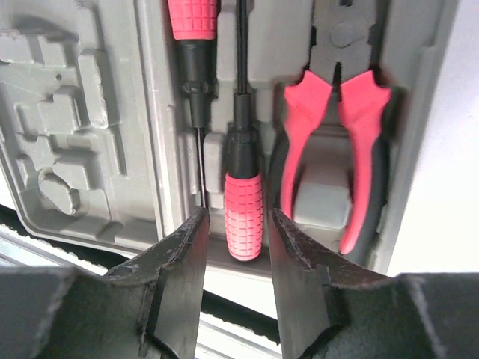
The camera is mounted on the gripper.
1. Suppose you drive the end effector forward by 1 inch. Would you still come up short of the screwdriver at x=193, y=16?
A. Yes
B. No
A.
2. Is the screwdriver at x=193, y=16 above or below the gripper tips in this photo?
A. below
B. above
B.
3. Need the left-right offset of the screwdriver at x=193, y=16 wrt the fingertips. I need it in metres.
0.019 metres left
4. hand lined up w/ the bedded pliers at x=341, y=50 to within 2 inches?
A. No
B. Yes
A.
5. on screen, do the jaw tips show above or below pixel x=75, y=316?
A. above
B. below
A.
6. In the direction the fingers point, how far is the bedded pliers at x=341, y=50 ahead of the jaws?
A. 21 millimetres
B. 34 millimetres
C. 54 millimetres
B.
